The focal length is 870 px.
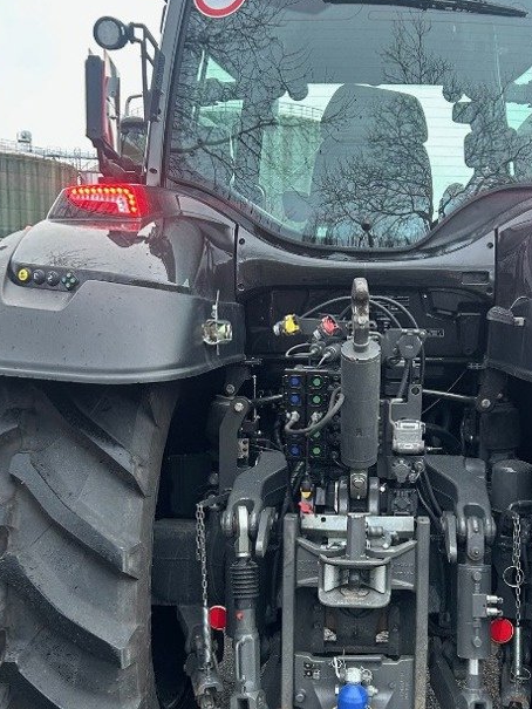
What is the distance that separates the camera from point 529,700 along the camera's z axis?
6.71 feet

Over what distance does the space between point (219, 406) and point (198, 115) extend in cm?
97

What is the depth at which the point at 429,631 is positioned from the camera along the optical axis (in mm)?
2224

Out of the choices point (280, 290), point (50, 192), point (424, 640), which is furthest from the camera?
point (50, 192)

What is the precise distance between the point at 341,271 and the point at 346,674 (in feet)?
3.69

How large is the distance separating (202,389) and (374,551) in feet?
2.75

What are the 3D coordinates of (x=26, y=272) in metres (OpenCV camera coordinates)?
(-0.54, -0.18, 2.07)

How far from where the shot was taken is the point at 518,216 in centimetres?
257

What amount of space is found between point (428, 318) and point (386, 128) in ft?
2.00

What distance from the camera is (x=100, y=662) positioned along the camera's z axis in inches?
75.3

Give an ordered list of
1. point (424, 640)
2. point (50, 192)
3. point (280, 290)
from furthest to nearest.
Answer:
point (50, 192) > point (280, 290) > point (424, 640)

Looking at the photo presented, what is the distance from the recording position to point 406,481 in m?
2.14

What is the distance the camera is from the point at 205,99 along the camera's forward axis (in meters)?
2.87

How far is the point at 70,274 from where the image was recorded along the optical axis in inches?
80.5

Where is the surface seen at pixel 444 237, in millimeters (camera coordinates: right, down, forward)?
(534, -348, 2605)

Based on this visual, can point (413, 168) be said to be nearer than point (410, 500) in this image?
No

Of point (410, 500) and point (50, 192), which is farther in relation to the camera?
point (50, 192)

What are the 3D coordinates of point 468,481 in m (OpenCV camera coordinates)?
(0.52, 0.33, 2.22)

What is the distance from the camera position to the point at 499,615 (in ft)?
6.91

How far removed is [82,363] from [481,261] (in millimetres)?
1202

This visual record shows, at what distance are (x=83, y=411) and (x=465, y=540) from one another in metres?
0.95

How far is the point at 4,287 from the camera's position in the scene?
2081 mm

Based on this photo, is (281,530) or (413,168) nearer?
(281,530)
